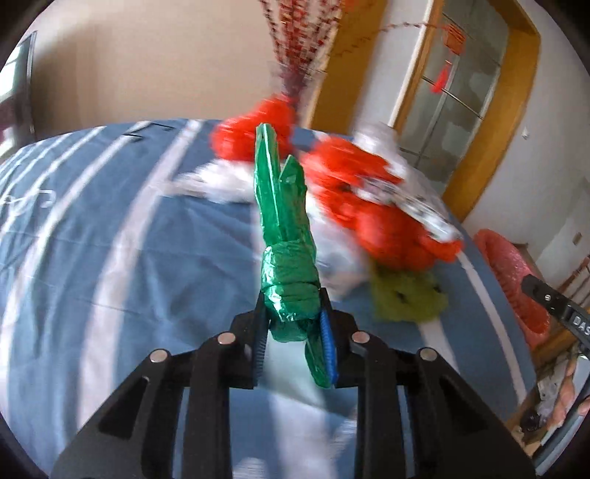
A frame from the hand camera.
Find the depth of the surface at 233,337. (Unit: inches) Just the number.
2.9
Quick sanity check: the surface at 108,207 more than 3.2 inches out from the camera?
Yep.
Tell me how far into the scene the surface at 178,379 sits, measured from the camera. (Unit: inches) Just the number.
2.4
